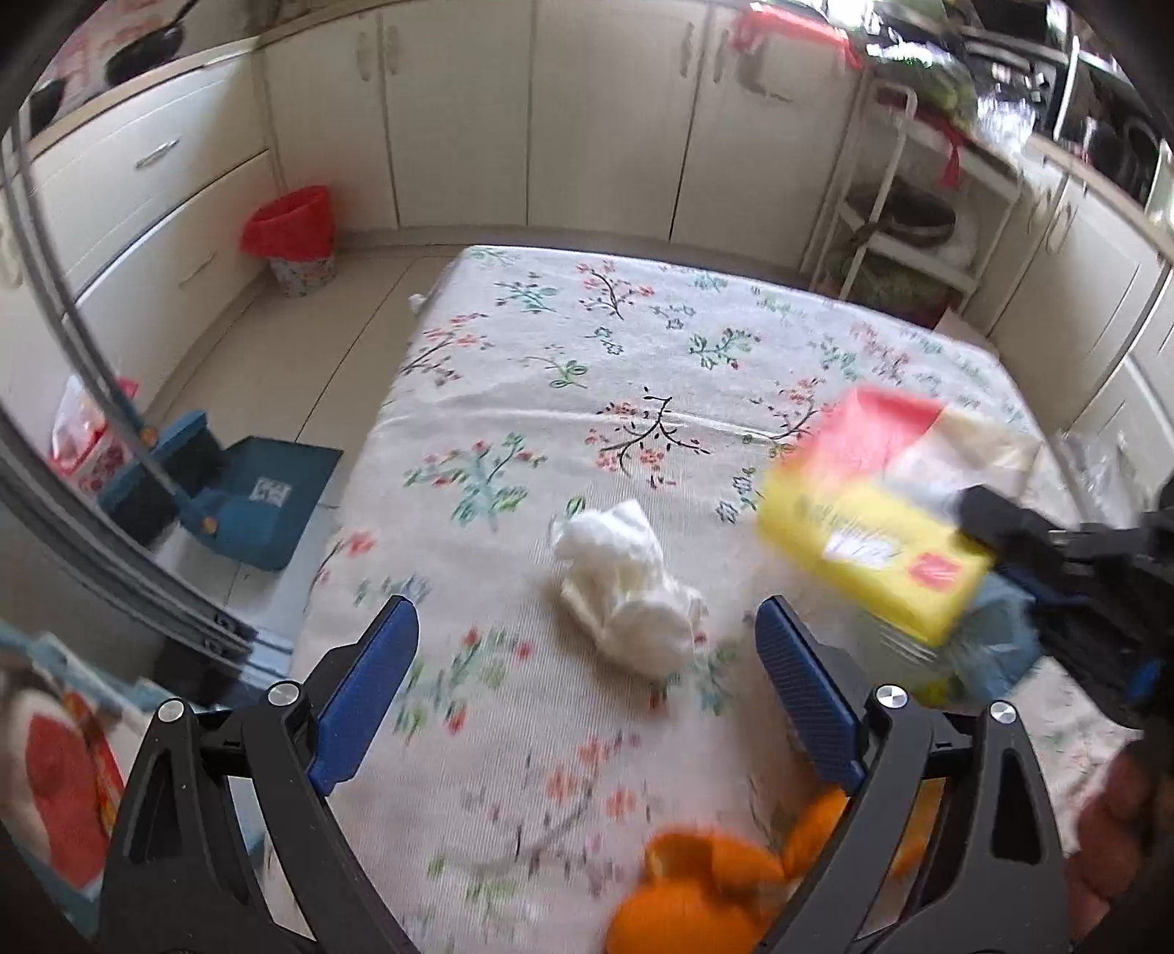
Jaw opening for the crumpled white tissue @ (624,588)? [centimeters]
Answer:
3.5 cm
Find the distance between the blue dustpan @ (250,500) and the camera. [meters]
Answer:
0.560 m
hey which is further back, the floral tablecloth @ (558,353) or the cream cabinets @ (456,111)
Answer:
the cream cabinets
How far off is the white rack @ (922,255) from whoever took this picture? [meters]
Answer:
0.685 m
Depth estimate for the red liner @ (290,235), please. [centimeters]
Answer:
82.2 cm
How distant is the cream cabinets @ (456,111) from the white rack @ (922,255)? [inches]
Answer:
43.7 in
